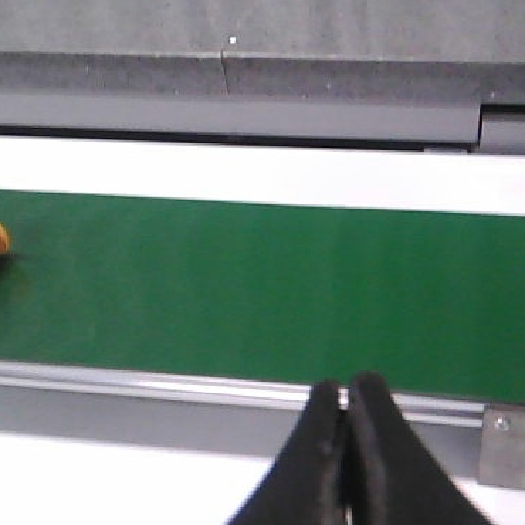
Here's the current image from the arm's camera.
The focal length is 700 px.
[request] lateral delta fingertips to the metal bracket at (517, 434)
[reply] My estimate is 3.2in to the right.
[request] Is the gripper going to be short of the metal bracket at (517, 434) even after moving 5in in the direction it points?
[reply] Yep.
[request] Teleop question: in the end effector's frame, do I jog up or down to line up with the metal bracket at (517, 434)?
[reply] It's down.
